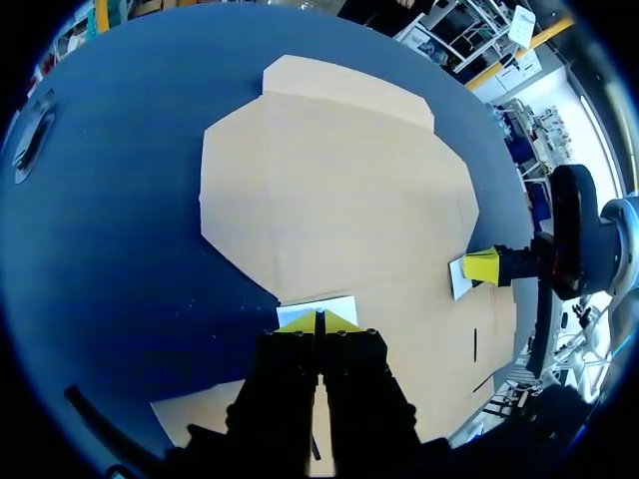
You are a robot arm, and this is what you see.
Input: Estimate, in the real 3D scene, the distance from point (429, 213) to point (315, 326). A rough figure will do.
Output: 13 cm.
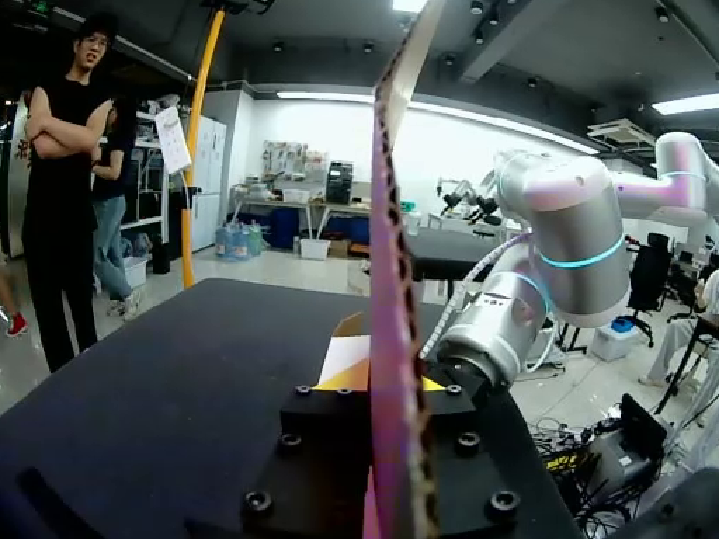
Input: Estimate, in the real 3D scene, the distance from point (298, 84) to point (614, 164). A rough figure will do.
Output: 623 cm.
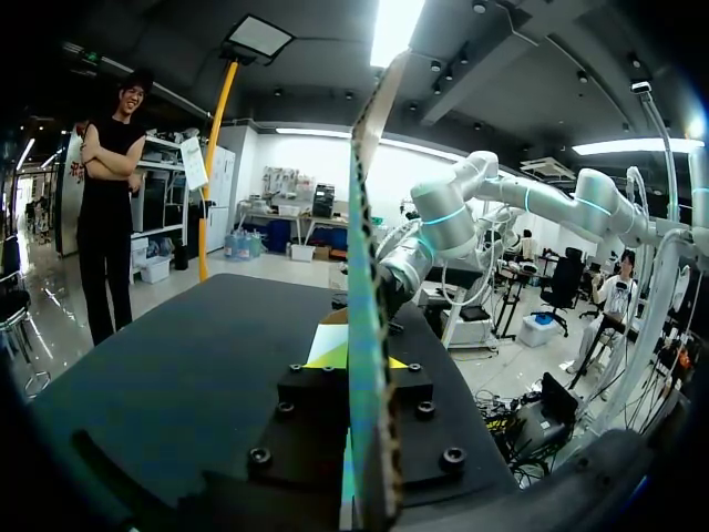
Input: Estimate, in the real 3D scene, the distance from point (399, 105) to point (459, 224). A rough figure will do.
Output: 472 cm.
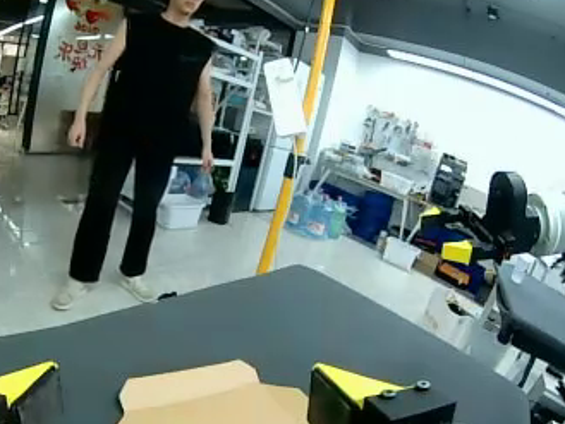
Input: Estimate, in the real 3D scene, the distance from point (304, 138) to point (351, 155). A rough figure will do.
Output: 380 cm.
